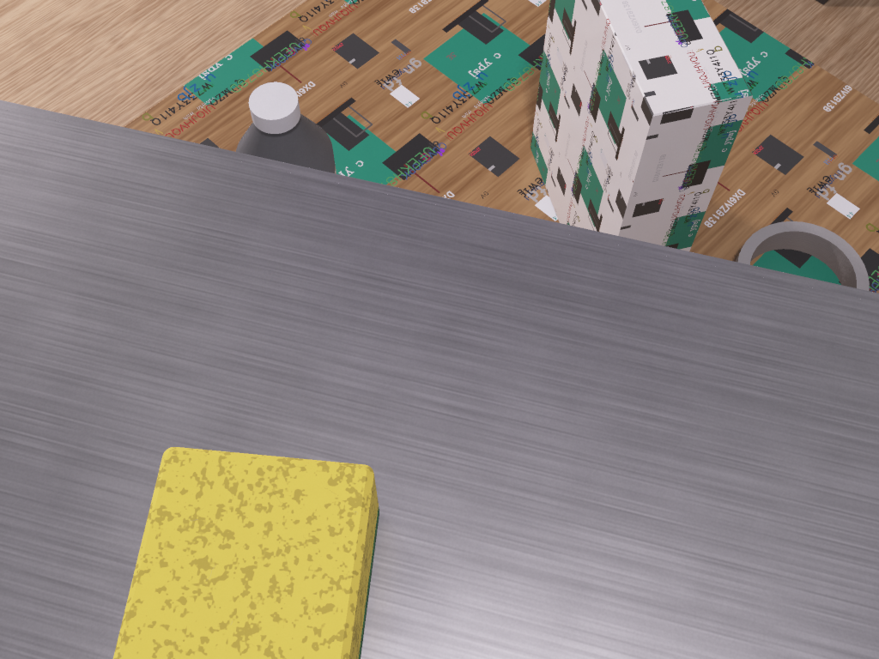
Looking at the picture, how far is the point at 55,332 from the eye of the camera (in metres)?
0.350

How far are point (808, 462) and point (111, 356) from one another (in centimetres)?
23.6

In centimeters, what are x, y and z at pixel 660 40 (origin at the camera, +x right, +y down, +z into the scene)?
(12.5, -16.3, 56.9)

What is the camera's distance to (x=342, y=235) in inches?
14.57

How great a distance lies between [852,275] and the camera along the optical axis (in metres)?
0.731

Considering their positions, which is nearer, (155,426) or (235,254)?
(155,426)

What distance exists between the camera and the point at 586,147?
0.667m

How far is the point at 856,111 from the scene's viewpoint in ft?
2.721

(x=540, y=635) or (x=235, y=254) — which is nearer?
(x=540, y=635)

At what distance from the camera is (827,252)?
2.456 feet

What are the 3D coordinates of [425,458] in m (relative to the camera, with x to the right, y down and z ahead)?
(-0.005, 0.042, 0.329)

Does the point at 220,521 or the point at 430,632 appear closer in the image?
the point at 220,521

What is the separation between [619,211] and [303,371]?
341 millimetres

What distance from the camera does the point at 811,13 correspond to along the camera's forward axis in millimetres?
1930

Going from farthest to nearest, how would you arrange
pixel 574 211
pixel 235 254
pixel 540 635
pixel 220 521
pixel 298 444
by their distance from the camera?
pixel 574 211 > pixel 235 254 > pixel 298 444 > pixel 540 635 > pixel 220 521

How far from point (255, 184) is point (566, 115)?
363 mm

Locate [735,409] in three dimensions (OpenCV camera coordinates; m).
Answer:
(0.099, 0.027, 0.338)

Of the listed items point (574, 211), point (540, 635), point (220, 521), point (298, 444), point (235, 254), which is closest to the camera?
point (220, 521)

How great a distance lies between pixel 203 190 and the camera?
0.380 m

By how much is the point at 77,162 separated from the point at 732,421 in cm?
25.9

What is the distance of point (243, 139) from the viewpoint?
0.649m

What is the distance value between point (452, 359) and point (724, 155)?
31.9cm

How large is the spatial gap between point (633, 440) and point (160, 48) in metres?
1.744
